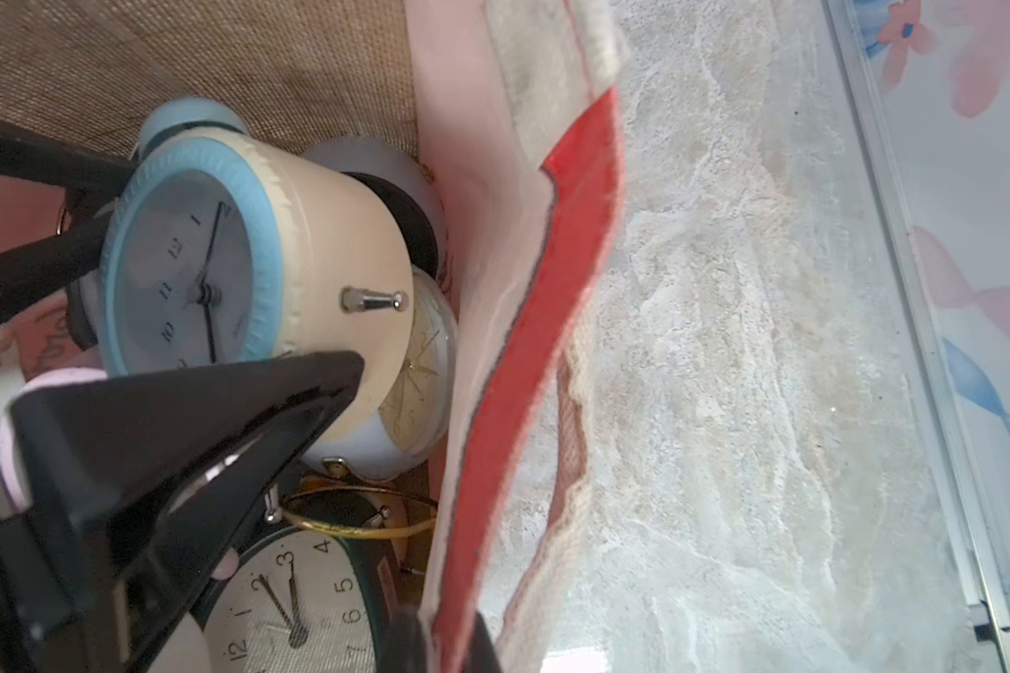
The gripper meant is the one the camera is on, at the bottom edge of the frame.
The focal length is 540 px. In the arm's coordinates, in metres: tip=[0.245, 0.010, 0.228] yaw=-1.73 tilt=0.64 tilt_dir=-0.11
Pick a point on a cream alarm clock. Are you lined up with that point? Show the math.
Cream alarm clock: at (214, 260)
Going straight down, the gripper lands at: (475, 497)
Gap right in the image ≈ -0.074 m
Gap up in the image ≈ 0.079 m
Image right, in the arm's axes = (cos(yaw), sin(yaw)) = (cos(-1.73), sin(-1.73)) = (-0.159, -0.987)
Image up, in the arm's axes = (-sin(yaw), cos(yaw)) = (0.987, -0.159)
Move = gap right * image right + gap up * image up = -0.074 * (-0.159, -0.987) + 0.079 * (0.987, -0.159) = (0.090, 0.060) m
Goal = tip + move = (0.245, 0.010) + (0.090, 0.060) = (0.335, 0.070) m
Length of the move = sqrt(0.090^2 + 0.060^2) = 0.108 m
Lined up (within 0.02 m)? 0.108 >= 0.02, so no
